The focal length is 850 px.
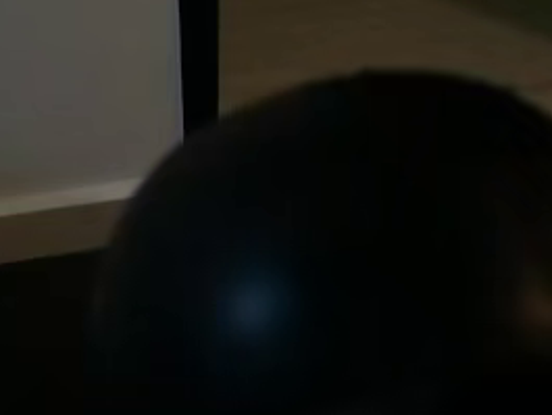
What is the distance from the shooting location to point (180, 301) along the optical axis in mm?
62

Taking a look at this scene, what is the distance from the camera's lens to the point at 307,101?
70 millimetres

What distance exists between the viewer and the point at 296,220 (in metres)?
0.060

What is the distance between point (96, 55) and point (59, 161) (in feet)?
0.402

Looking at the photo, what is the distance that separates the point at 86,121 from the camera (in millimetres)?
719

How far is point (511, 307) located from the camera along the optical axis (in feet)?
0.185

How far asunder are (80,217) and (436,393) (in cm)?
76.5

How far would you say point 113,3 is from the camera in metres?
0.639

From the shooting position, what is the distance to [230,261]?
6.1 cm

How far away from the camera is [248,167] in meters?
0.065

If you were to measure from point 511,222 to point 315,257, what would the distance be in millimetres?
14

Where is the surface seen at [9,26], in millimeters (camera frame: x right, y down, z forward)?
(-206, -139, 628)

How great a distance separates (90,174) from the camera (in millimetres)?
767

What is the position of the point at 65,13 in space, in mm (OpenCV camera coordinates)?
(-164, -149, 634)

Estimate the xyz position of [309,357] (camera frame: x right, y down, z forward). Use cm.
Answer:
(0.2, 1.0, 5.7)

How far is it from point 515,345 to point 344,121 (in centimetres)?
2.1
